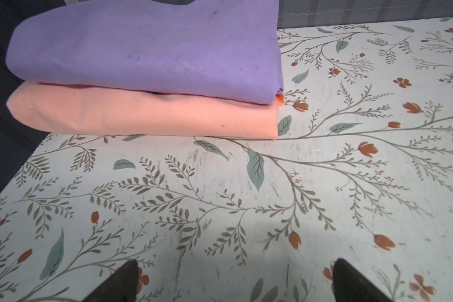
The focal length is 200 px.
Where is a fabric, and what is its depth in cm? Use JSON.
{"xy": [85, 110], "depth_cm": 18.4}
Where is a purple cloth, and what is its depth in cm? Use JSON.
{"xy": [200, 48], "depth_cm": 16.2}
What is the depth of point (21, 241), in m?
0.151
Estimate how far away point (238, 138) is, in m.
0.190
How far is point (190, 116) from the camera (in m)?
0.170
